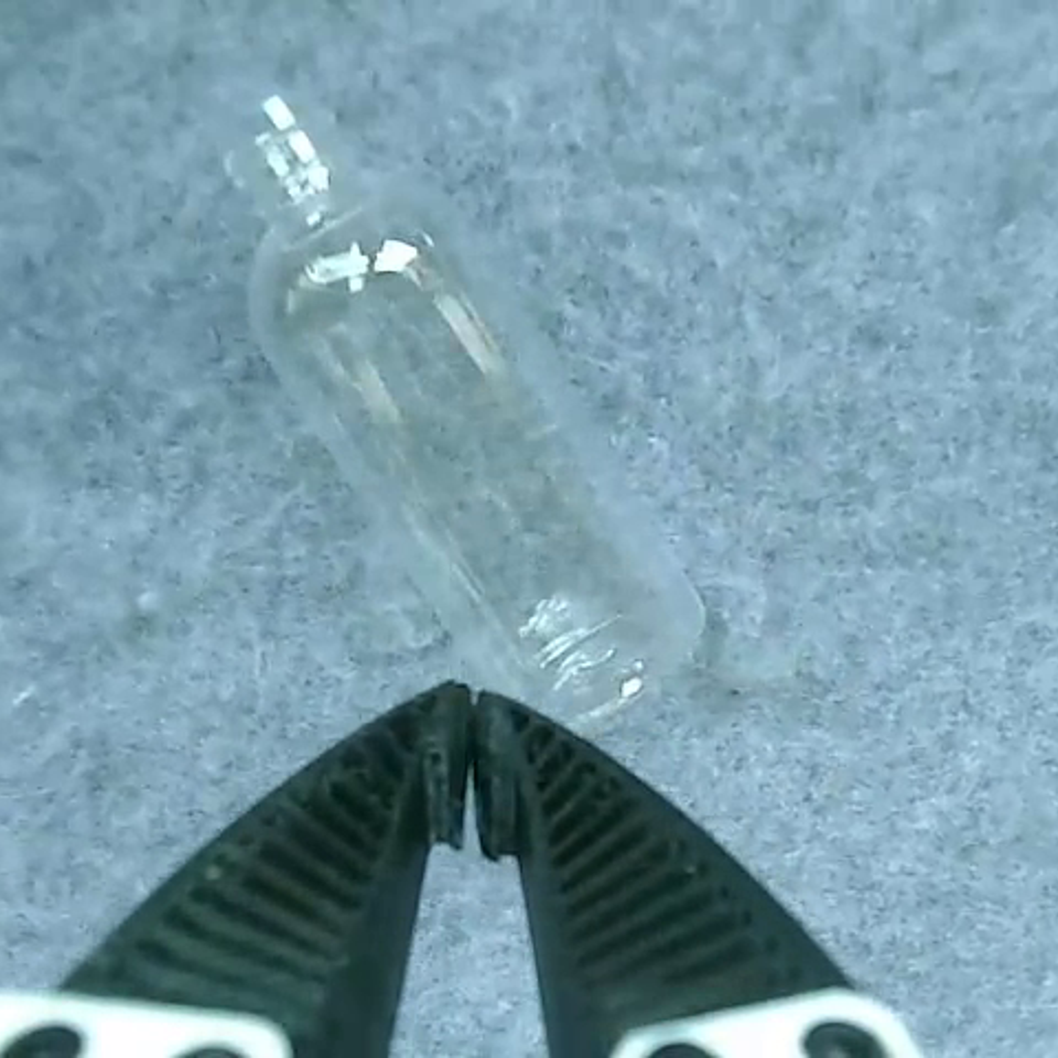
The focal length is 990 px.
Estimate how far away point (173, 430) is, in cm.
19.2
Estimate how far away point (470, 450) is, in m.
0.192
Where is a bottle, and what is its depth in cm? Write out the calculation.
Position in the image: (435, 397)
Endpoints: (264, 114), (623, 709)
Size in the image = √((623 - 264)² + (709 - 114)²) = 695 px
True size ≈ 13.3 cm
Distance = focal length · true size / size in the image = 990 · 13.3 / 695 = 18.9 cm
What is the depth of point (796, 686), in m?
0.205
